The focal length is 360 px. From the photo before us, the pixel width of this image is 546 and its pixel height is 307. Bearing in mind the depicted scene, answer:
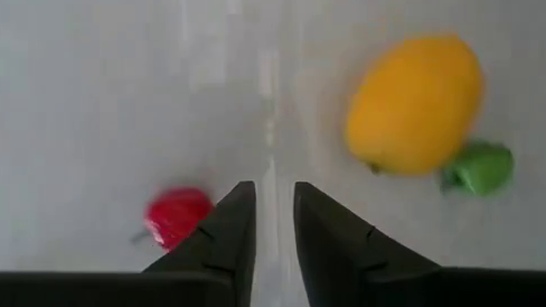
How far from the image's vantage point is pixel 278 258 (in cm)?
22.2

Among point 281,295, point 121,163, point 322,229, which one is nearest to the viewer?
point 322,229

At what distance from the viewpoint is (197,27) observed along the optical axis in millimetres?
197

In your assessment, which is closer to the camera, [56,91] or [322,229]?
[322,229]

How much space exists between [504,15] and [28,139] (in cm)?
28.7

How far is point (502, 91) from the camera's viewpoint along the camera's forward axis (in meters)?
0.230

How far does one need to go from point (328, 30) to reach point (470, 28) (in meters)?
0.087

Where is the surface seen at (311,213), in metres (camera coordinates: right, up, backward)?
(0.009, -0.014, -0.085)

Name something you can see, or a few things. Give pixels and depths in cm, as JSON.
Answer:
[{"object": "orange fruit", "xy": [414, 104], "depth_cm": 16.8}, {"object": "red berry", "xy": [178, 212], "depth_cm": 18.7}]

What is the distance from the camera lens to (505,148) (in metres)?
0.215

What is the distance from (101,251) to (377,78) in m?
0.179

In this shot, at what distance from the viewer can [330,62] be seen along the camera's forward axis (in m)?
0.211

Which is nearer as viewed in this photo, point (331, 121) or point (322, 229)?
point (322, 229)

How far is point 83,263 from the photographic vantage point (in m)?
0.204

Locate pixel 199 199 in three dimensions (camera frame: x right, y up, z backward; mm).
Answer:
(-40, -25, -195)

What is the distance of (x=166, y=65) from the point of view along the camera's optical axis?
0.197 m

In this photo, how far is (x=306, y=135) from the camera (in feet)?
0.705

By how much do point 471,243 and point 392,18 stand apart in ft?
0.490
